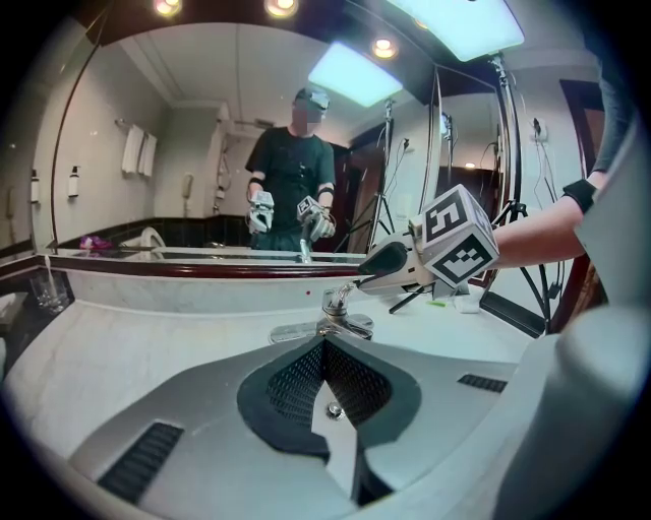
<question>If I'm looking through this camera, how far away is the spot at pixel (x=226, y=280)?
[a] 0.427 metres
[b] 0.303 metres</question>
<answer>b</answer>
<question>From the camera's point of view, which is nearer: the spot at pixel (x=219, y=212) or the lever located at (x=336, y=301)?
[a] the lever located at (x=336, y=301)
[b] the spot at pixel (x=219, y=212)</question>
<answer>a</answer>
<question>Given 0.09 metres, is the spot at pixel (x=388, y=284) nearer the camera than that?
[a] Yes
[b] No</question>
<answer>b</answer>
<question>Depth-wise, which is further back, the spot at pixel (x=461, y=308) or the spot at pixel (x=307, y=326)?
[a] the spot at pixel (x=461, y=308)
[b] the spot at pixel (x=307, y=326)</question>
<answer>a</answer>
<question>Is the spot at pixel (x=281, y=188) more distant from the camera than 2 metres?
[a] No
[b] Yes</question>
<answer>a</answer>
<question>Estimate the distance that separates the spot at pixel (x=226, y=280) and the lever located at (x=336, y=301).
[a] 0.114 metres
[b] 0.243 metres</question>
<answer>b</answer>
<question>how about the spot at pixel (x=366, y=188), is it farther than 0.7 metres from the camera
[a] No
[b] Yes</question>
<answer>b</answer>
